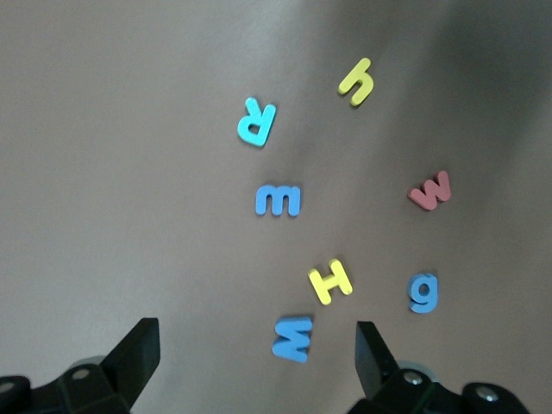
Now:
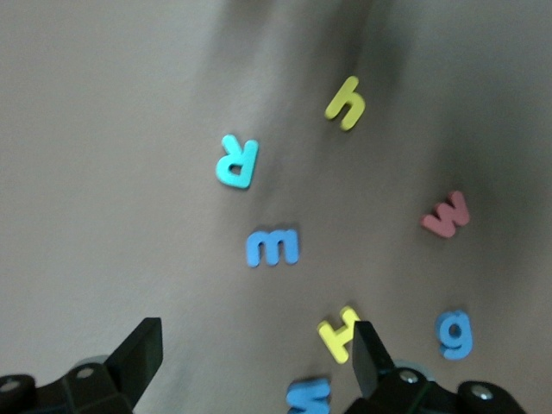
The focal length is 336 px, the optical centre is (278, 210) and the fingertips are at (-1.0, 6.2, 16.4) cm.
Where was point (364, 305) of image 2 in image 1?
[350, 259]
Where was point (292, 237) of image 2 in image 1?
[296, 193]
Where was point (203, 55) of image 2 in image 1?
[236, 23]
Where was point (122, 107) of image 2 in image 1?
[159, 62]
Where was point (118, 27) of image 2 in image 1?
out of view
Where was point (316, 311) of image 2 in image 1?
[308, 260]
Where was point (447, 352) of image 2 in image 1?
[415, 306]
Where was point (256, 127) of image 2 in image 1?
[276, 93]
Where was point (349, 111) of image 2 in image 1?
[359, 89]
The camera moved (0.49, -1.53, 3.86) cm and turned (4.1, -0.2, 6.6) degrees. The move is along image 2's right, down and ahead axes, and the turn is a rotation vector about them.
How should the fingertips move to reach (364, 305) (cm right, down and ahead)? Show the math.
Same point in image 1: (350, 259)
Lens distortion: small
Corrected for the turn = (350, 259) rotated by (-4.1, 0.2, -6.6) degrees = (359, 275)
Disparity in y = 275 - 305 = -30 px
Pixels from centre = 275 - 210 = 65 px
Depth = (focal length * move down - pixels from centre * move ahead) / disparity = (336 * (-1.53) - 65 * 3.86) / (-30) = (-514.08 - 250.9) / (-30) = -764.98 / (-30) = 25.5 cm
Right of the camera = (x - centre x) * depth / focal length = (364 - 278) * 25.5 / 336 = 6.5 cm
Down from the camera = (y - centre y) * depth / focal length = (305 - 210) * 25.5 / 336 = 7.2 cm
Offset = (right, down, depth) - fingertips = (6.5, 7.2, 25.5) - (-1.0, 6.2, 16.4) = (7.5, 1.0, 9.1) cm
Between the fingers? no
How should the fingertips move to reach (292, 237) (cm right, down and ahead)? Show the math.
Same point in image 1: (296, 193)
Lens distortion: small
Corrected for the turn = (296, 193) rotated by (-4.1, 0.2, -6.6) degrees = (296, 215)
Disparity in y = 215 - 237 = -22 px
Pixels from centre = 215 - 210 = 5 px
Depth = (focal length * move down - pixels from centre * move ahead) / disparity = (336 * (-1.53) - 5 * 3.86) / (-22) = (-514.08 - 19.3) / (-22) = -533.38 / (-22) = 24.2 cm
Right of the camera = (x - centre x) * depth / focal length = (292 - 278) * 24.2 / 336 = 1.0 cm
Down from the camera = (y - centre y) * depth / focal length = (237 - 210) * 24.2 / 336 = 1.9 cm
Offset = (right, down, depth) - fingertips = (1.0, 1.9, 24.2) - (-1.0, 6.2, 16.4) = (2.0, -4.3, 7.8) cm
Between the fingers? no
